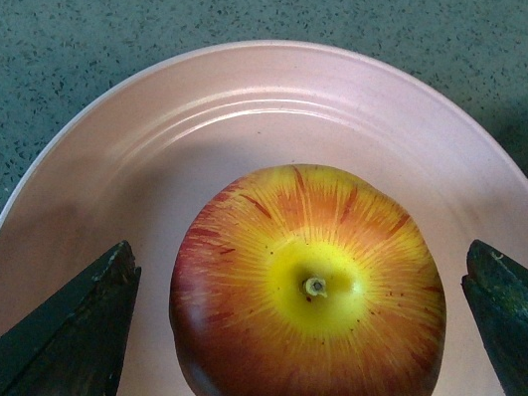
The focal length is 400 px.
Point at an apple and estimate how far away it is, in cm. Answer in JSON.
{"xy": [305, 286], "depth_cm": 8.3}
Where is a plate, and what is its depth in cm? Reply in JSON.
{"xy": [131, 169], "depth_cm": 14.6}
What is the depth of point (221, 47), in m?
0.15
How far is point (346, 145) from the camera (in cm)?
16.9
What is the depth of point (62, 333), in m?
0.07
